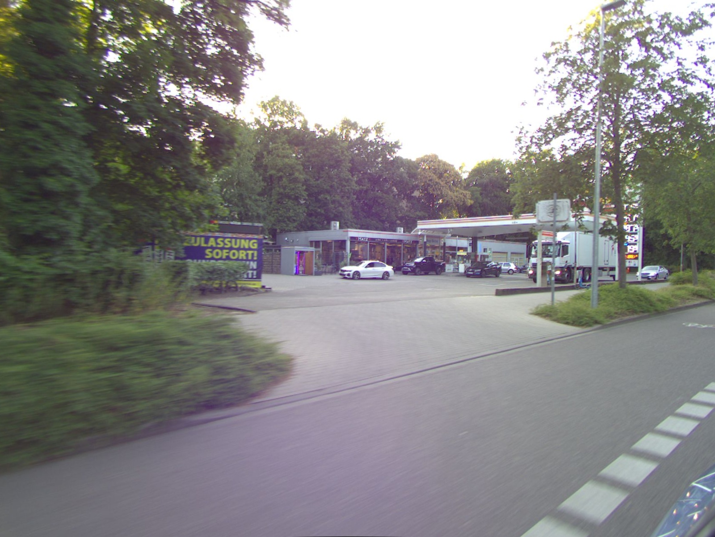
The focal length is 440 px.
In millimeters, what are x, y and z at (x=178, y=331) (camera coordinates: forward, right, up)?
(5071, -2057, -700)

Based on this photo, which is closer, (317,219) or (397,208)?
(317,219)

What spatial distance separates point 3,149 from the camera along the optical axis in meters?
9.86

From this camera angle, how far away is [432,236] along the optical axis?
51.1m

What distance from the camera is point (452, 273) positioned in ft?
140

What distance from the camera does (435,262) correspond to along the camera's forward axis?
45.3m

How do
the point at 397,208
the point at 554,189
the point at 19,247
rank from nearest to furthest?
the point at 19,247 → the point at 554,189 → the point at 397,208

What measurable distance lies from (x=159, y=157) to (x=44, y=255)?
4.96 m

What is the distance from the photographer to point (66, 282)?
8955mm

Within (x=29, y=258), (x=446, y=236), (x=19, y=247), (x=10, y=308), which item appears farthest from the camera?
(x=446, y=236)

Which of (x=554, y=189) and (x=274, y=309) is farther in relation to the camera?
(x=554, y=189)

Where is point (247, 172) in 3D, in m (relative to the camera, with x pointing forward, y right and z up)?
(51.93, -12.98, 10.82)

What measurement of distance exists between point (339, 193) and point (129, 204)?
44.0 m

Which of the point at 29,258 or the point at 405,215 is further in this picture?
the point at 405,215

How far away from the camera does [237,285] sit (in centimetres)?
2062

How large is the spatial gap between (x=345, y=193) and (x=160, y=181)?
43.0m

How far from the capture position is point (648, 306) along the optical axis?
1394 cm

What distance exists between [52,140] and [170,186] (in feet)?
20.9

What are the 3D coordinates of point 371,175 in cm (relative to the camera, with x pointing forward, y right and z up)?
(6964, 214, 1413)

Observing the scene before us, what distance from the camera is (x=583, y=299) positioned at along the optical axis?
14047mm

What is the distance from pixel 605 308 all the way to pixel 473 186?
225 ft

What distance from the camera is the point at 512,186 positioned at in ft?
58.4

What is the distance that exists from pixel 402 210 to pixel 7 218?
6623 centimetres
